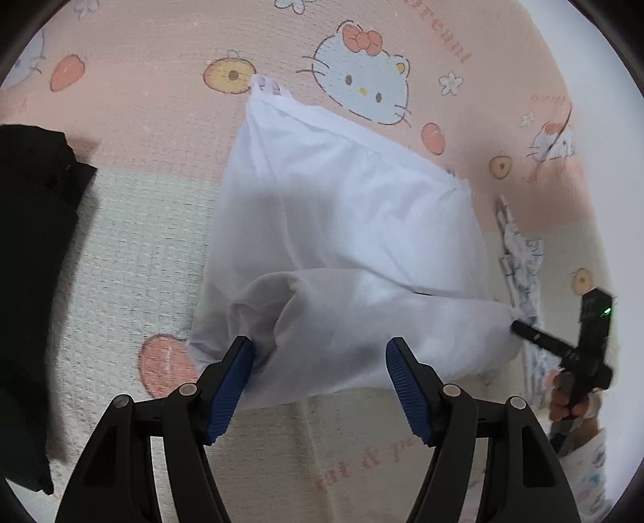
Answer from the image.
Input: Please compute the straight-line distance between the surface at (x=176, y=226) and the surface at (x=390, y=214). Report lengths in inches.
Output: 9.1
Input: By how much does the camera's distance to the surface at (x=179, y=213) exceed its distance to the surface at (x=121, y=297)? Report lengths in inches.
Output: 1.5
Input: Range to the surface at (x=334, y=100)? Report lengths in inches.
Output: 12.2
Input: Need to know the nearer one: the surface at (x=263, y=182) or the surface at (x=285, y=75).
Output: surface at (x=263, y=182)
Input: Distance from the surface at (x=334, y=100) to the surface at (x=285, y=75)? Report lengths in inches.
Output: 3.3
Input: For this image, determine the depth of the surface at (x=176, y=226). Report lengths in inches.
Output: 7.1
